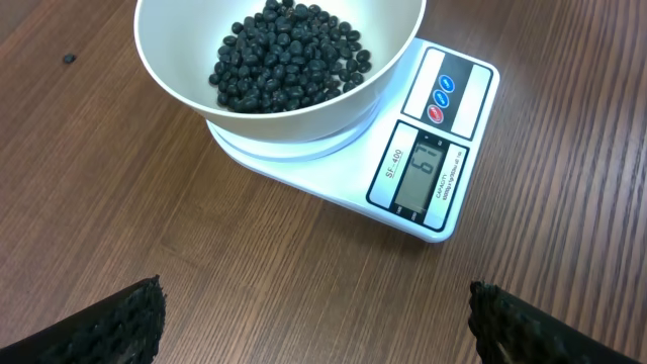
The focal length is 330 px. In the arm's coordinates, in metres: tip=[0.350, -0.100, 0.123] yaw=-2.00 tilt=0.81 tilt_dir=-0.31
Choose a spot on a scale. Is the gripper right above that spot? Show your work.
Scale: pixel (376, 152)
Going straight down, the gripper lands at: (347, 300)
Error right in the picture ≈ 0.024 m
Error up in the picture ≈ 0.100 m
Picture right, in the arm's axes = (cos(yaw), sin(yaw)) = (cos(-2.00), sin(-2.00)) = (-0.416, -0.909)
Picture up, in the arm's axes = (-sin(yaw), cos(yaw)) = (0.909, -0.416)
Move = error right × picture right + error up × picture up = 0.024 × (-0.416, -0.909) + 0.100 × (0.909, -0.416) = (0.081, -0.063) m
Target = tip + move = (0.350, -0.100) + (0.081, -0.063) = (0.431, -0.163) m
Distance to move = √(0.081² + (-0.063)²) = 0.103 m
Lined up (within 0.02 m)? 0.103 ≥ 0.02, so no
